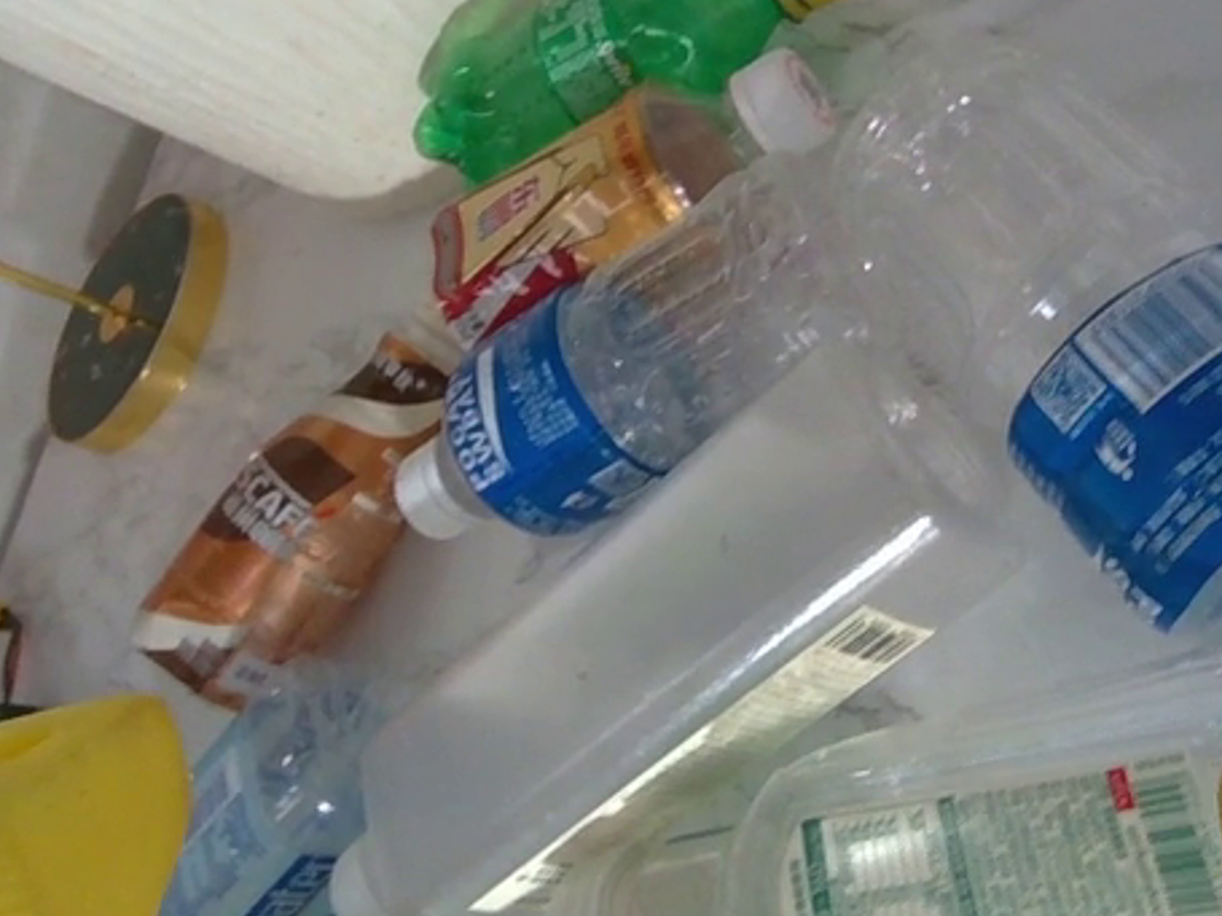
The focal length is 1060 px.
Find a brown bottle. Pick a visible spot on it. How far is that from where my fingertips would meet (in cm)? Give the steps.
Where the fingertips would meet: at (704, 758), depth ≈ 9.3 cm
Brown bottle: at (283, 554), depth ≈ 34.9 cm
Ahead = object depth - fingertip depth = 34.9 - 9.3 = 25.6 cm
Right of the fingertips ≈ -13.8 cm
Down from the fingertips ≈ 3.2 cm
Straight-line distance = sqrt(ahead^2 + right^2 + down^2) = sqrt(25.6^2 + (-13.8)^2 + 3.2^2) = 29.3 cm
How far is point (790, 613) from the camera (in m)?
0.214
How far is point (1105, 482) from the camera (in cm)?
18.3
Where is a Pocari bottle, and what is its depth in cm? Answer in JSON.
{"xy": [1054, 321], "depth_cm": 19.3}
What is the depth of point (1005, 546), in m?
0.230
